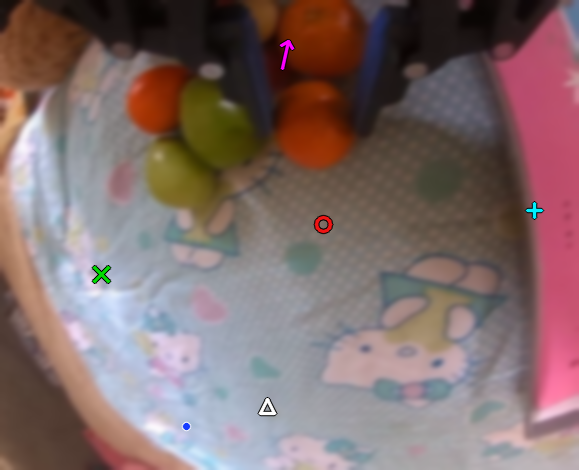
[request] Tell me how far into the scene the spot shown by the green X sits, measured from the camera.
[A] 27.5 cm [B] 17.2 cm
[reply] [A] 27.5 cm
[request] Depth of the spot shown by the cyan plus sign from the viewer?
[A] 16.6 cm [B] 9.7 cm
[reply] [B] 9.7 cm
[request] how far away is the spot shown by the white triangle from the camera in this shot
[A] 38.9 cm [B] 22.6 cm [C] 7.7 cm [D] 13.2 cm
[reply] [B] 22.6 cm
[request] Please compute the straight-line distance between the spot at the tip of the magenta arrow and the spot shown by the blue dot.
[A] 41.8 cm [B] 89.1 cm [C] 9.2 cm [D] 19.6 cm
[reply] [A] 41.8 cm
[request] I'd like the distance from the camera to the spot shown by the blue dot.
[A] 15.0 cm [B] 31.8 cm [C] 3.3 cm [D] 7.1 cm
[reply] [B] 31.8 cm
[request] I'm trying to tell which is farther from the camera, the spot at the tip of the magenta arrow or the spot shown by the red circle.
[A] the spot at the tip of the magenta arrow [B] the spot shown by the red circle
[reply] [B] the spot shown by the red circle
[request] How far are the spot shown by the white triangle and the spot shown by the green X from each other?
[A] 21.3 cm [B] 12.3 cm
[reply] [A] 21.3 cm
